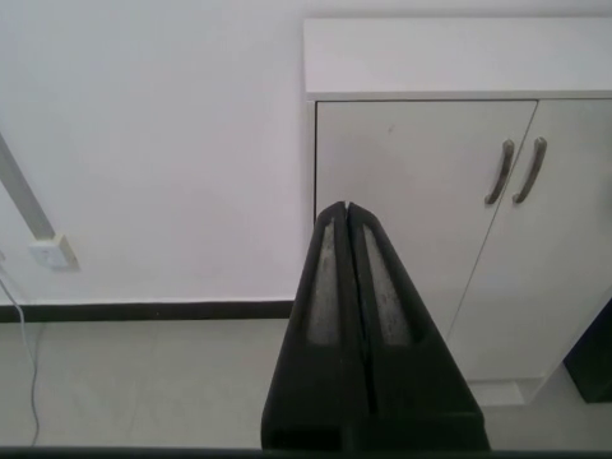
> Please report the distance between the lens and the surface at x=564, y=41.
56.7 centimeters.
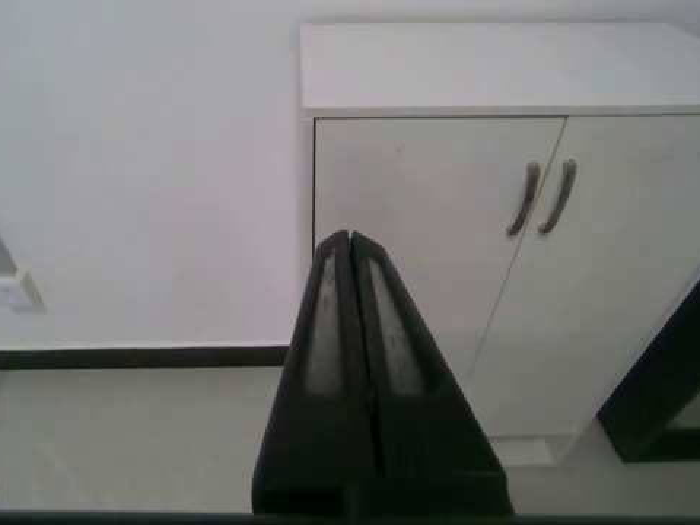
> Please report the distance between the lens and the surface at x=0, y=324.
97.6 centimeters.
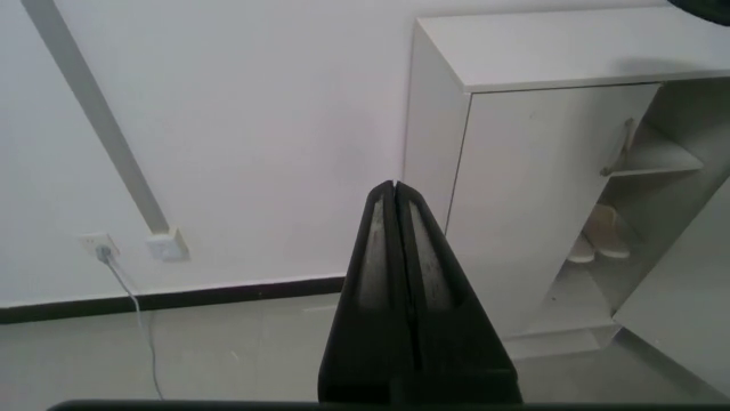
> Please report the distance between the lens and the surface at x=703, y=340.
76.3 centimeters.
